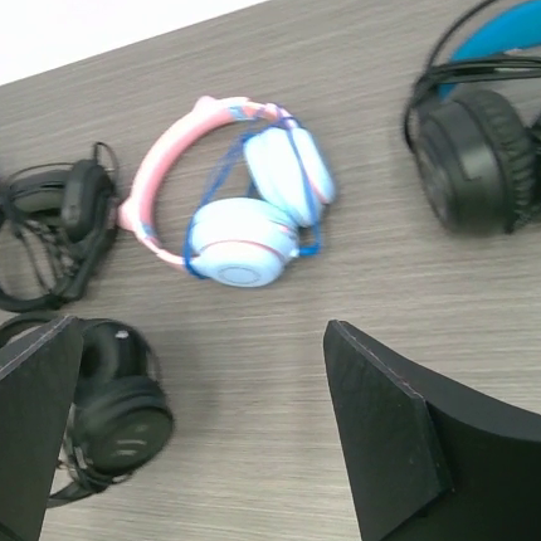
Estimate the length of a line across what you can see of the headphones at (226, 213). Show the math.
True size ~ 16.8 cm
Opposite edges: (196, 275), (280, 107)
Apparent size = sqrt((280 - 196)**2 + (275 - 107)**2) = 188 px
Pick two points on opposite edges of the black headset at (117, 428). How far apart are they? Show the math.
True size ~ 11.3 cm
Opposite edges: (106, 488), (136, 330)
Apparent size = sqrt((136 - 106)**2 + (488 - 330)**2) = 161 px
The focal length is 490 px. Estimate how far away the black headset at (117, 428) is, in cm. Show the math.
Distance from the camera = focal length * true size / apparent size = 490 * 11.3 / 161 = 34.4 cm
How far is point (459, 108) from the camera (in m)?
0.320
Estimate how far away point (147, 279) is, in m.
0.495
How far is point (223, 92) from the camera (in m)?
0.536
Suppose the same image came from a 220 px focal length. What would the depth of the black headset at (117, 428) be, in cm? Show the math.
Distance from the camera = focal length * true size / apparent size = 220 * 11.3 / 161 = 15.4 cm
